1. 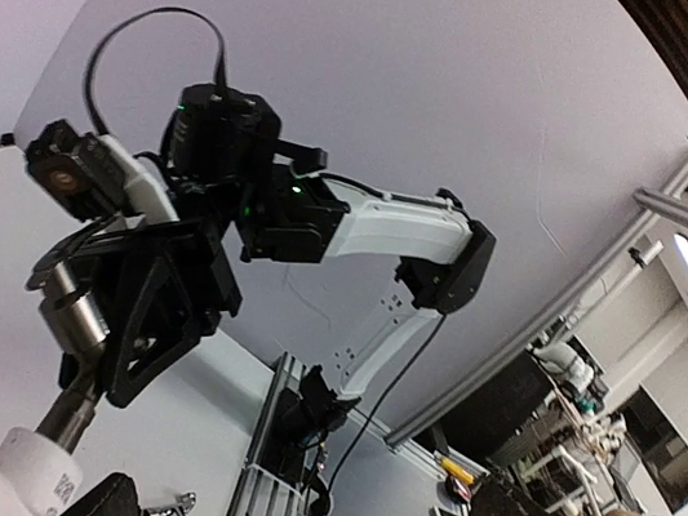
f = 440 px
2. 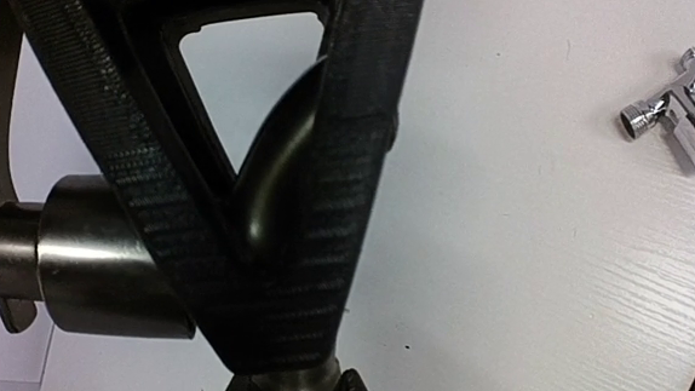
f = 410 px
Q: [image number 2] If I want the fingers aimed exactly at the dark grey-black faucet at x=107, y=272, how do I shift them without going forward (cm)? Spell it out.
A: Left by four centimetres and up by four centimetres
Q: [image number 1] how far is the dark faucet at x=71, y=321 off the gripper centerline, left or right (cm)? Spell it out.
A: Left by eleven centimetres
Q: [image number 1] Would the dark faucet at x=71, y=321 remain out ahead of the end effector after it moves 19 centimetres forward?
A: No
